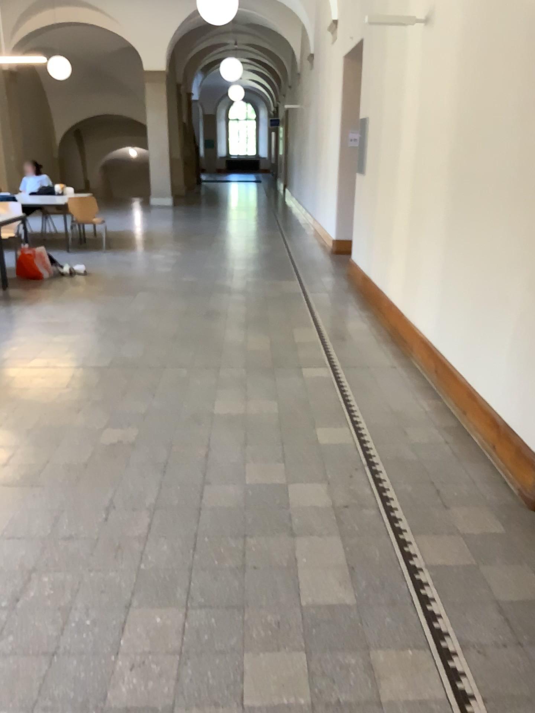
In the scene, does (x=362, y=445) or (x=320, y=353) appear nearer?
(x=362, y=445)

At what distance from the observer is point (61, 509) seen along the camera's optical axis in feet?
8.67

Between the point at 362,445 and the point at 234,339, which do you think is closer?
the point at 362,445

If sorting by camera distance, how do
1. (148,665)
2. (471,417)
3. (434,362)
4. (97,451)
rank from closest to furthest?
(148,665) → (97,451) → (471,417) → (434,362)

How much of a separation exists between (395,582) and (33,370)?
299cm

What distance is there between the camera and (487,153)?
3.18m

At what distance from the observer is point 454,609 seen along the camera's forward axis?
2.08m

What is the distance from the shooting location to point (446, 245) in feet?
12.7

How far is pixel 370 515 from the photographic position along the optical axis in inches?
103

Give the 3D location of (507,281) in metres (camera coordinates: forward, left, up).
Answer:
(2.97, -1.20, 0.33)

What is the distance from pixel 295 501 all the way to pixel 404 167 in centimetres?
322

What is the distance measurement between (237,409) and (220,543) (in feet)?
4.25

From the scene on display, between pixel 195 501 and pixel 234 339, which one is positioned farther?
pixel 234 339

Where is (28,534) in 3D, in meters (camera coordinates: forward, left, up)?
(2.48, 0.99, -0.77)

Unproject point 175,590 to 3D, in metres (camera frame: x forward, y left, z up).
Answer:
(2.17, 0.33, -0.88)

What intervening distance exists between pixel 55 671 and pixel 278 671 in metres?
0.68

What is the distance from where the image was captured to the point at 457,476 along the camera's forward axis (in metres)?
2.94

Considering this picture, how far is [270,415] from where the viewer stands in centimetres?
359

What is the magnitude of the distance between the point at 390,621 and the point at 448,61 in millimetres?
3390

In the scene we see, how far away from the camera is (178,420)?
11.5 feet

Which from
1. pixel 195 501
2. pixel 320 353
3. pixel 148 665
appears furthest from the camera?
pixel 320 353

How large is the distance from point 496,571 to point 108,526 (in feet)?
5.13

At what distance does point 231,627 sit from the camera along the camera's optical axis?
201 cm
